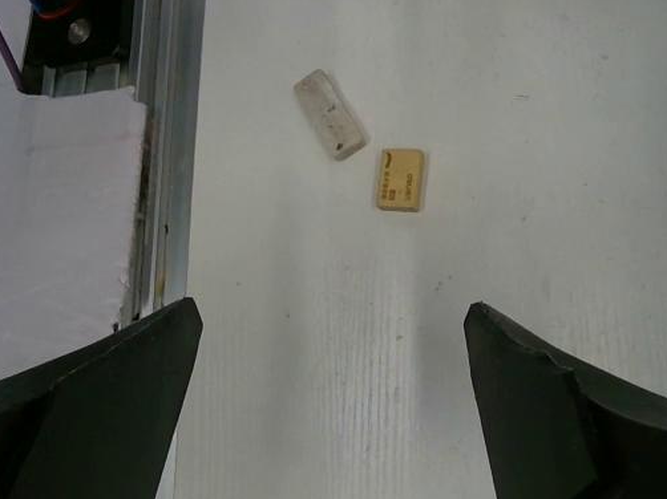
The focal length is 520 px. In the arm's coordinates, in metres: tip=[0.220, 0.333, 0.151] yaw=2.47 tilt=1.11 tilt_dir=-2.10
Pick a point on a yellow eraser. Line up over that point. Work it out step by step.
Yellow eraser: at (401, 166)
Where the gripper would land: (411, 339)
Gap right in the image ≈ -0.002 m
Gap up in the image ≈ 0.091 m
Image right, in the arm's axes = (cos(yaw), sin(yaw)) = (cos(2.47), sin(2.47)) = (-0.783, 0.622)
Image up, in the arm's axes = (-sin(yaw), cos(yaw)) = (-0.622, -0.783)
Move = gap right * image right + gap up * image up = -0.002 * (-0.783, 0.622) + 0.091 * (-0.622, -0.783) = (-0.055, -0.072) m
Target = tip + move = (0.220, 0.333) + (-0.055, -0.072) = (0.165, 0.261) m
Length of the move = sqrt((-0.055)^2 + (-0.072)^2) = 0.091 m
Already lined up (within 0.02 m)? 0.091 >= 0.02, so no
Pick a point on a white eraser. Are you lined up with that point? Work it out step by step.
White eraser: at (328, 113)
Where the gripper would land: (411, 339)
Gap right in the image ≈ -0.044 m
Gap up in the image ≈ 0.127 m
Image right, in the arm's axes = (cos(yaw), sin(yaw)) = (cos(2.47), sin(2.47)) = (-0.783, 0.622)
Image up, in the arm's axes = (-sin(yaw), cos(yaw)) = (-0.622, -0.783)
Move = gap right * image right + gap up * image up = -0.044 * (-0.783, 0.622) + 0.127 * (-0.622, -0.783) = (-0.045, -0.127) m
Target = tip + move = (0.220, 0.333) + (-0.045, -0.127) = (0.175, 0.206) m
Length of the move = sqrt((-0.045)^2 + (-0.127)^2) = 0.135 m
Lined up (within 0.02 m)? 0.135 >= 0.02, so no
